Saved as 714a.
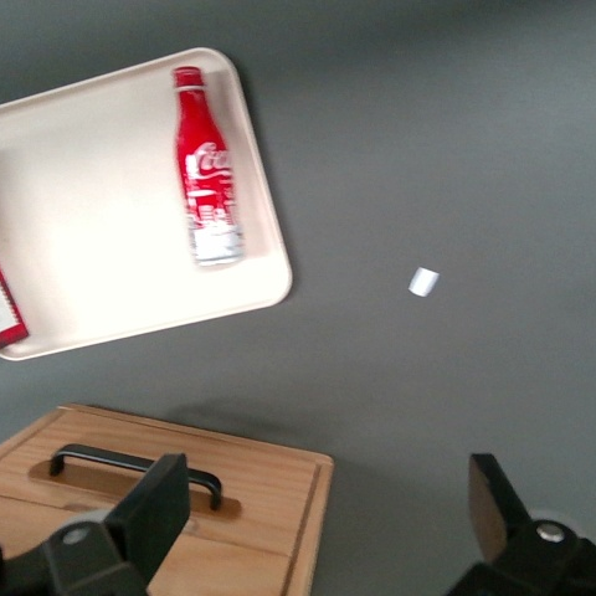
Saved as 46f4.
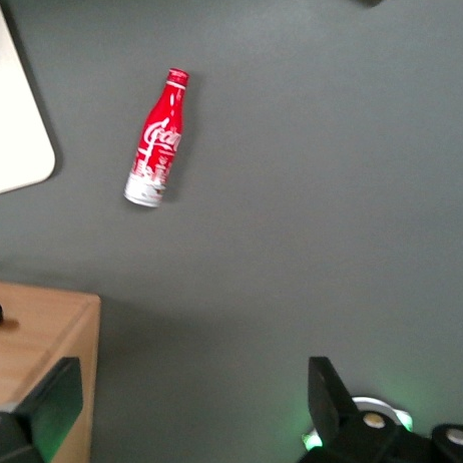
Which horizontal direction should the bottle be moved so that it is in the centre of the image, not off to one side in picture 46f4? right
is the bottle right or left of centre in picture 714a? left
